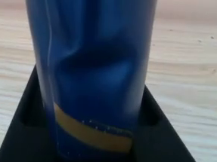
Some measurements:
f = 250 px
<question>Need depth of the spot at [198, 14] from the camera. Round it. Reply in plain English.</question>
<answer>The image puts the spot at [198, 14] at a depth of 30 cm.</answer>
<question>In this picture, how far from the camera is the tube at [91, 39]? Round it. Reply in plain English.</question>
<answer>The camera sees the tube at [91, 39] at a depth of 5 cm.</answer>
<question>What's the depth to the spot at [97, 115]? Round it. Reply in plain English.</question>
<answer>Along the camera's viewing axis, the spot at [97, 115] is 6 cm out.</answer>
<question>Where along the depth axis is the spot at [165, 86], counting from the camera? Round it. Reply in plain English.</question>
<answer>Looking through the camera, the spot at [165, 86] is about 22 cm away.</answer>
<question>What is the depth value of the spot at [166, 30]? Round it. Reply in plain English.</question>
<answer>The camera is separated from the spot at [166, 30] by 28 cm.</answer>
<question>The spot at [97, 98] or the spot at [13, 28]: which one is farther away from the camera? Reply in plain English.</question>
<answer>Of the spot at [97, 98] and the spot at [13, 28], the camera is farther from the spot at [13, 28].</answer>
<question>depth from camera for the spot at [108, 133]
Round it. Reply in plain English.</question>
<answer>The z-distance from the camera to the spot at [108, 133] is 7 cm.</answer>
